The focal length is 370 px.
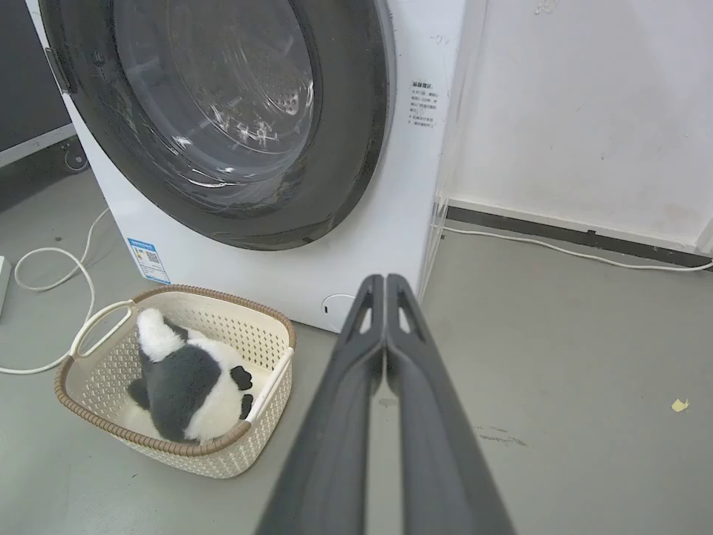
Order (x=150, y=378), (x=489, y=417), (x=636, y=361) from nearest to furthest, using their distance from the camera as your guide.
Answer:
(x=150, y=378), (x=489, y=417), (x=636, y=361)

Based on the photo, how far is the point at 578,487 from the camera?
0.530 metres

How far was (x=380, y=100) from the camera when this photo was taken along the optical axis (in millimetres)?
370

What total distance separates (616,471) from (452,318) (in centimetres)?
38.2

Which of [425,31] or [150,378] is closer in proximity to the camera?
[425,31]

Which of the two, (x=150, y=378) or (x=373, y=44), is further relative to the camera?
(x=150, y=378)

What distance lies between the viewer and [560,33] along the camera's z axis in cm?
72.5

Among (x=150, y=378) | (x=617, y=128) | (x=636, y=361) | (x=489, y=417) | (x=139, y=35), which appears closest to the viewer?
(x=139, y=35)

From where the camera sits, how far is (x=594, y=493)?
20.56 inches

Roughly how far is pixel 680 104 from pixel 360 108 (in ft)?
2.593

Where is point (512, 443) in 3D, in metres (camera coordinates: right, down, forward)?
(0.256, 0.289, 0.586)

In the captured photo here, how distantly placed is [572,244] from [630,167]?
0.244 metres

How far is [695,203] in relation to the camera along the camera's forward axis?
82.7 centimetres

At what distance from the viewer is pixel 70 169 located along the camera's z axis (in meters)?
1.289

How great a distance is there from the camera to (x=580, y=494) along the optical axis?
0.523m

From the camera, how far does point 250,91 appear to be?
50.2cm

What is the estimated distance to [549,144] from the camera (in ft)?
2.837

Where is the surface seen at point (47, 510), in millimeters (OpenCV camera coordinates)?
(-434, 340, 509)

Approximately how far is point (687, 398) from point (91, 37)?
1128mm

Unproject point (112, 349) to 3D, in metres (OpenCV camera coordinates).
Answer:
(-0.383, 0.129, 0.586)

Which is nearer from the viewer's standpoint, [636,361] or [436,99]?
[436,99]

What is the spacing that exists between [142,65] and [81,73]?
8.1 cm

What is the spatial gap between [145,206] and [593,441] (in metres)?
0.879
